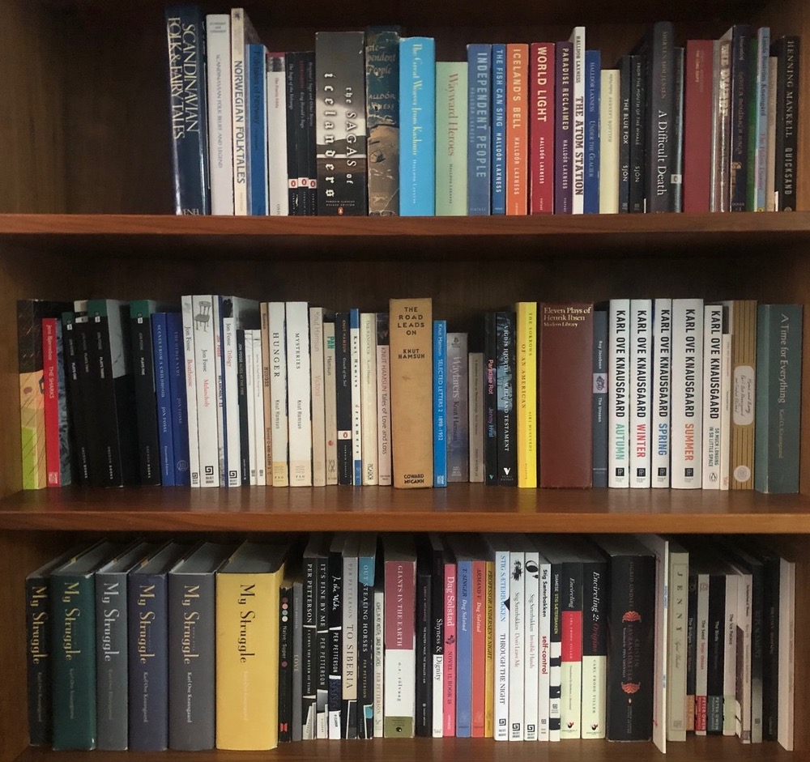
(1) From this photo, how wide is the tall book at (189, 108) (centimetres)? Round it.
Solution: 4
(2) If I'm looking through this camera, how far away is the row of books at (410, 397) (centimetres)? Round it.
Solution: 123
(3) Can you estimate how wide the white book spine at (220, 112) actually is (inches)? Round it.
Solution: 1
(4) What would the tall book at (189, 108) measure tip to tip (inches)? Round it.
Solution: 9
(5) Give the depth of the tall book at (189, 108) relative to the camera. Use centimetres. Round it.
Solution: 118
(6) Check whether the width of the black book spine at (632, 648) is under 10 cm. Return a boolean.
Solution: true
